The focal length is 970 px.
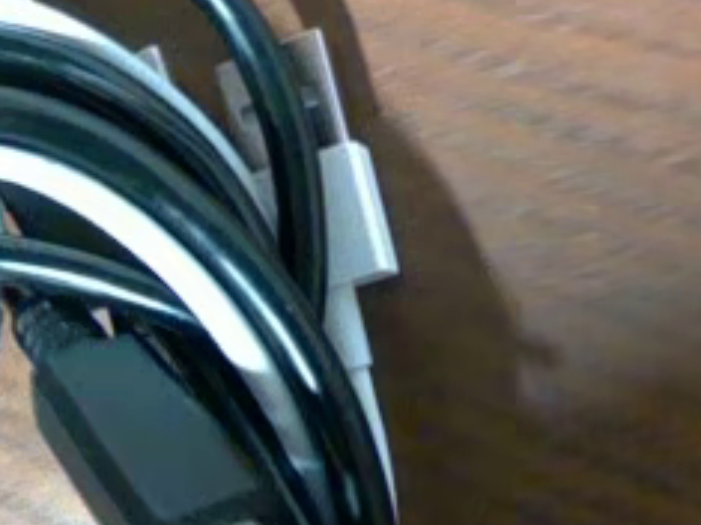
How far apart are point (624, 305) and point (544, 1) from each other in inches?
1.20

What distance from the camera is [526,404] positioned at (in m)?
0.094

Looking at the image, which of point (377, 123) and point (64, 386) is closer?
point (64, 386)

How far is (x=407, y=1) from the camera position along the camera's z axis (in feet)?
0.330

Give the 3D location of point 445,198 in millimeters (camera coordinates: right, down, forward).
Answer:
(9, -6, 98)

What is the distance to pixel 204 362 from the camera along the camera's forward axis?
86mm

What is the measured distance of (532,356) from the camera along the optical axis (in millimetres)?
94

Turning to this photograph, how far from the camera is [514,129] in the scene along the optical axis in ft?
0.318

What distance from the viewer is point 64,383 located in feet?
0.264

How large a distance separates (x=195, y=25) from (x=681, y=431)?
0.065 m

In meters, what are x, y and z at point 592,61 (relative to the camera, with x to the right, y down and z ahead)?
(0.023, -0.019, 0.096)

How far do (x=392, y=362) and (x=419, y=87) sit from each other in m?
0.028

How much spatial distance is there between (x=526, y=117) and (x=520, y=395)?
0.089ft

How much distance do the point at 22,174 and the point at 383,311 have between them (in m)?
0.037

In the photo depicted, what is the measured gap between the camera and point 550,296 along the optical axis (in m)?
0.094

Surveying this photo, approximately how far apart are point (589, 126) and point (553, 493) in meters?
0.035

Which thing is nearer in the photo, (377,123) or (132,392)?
(132,392)

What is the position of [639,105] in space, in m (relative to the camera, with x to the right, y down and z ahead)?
(0.027, -0.015, 0.094)

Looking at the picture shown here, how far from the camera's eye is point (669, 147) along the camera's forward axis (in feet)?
0.305

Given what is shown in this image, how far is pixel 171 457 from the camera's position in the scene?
7.5 centimetres
